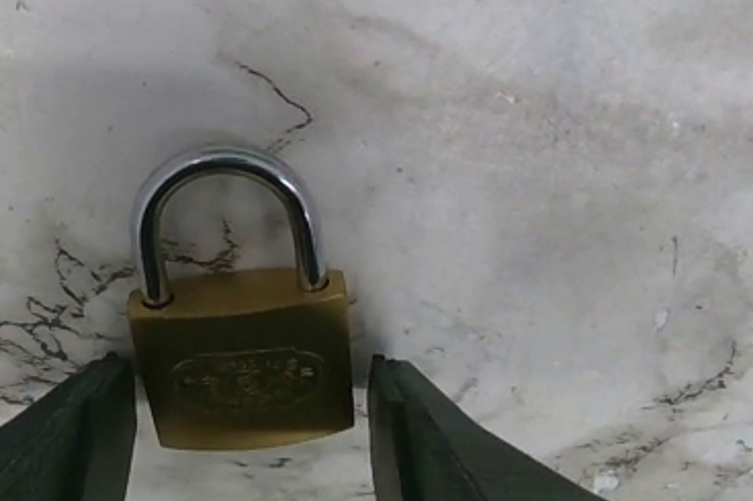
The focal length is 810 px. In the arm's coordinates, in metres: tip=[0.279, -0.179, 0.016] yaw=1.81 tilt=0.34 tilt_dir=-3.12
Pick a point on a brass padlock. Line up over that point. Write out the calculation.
Brass padlock: at (242, 352)
Spot straight below the gripper: (250, 377)
Error right in the image ≈ -0.002 m
Error up in the image ≈ 0.010 m
Image right, in the arm's axes = (cos(yaw), sin(yaw)) = (cos(1.81), sin(1.81)) = (-0.237, 0.972)
Image up, in the arm's axes = (-sin(yaw), cos(yaw)) = (-0.972, -0.237)
Move = error right × image right + error up × image up = -0.002 × (-0.237, 0.972) + 0.010 × (-0.972, -0.237) = (-0.009, -0.004) m
Target = tip + move = (0.279, -0.179) + (-0.009, -0.004) = (0.270, -0.183) m
Length of the move = √((-0.009)² + (-0.004)²) = 0.010 m
Lined up to begin with (within 0.02 m)? 0.010 < 0.02, so yes
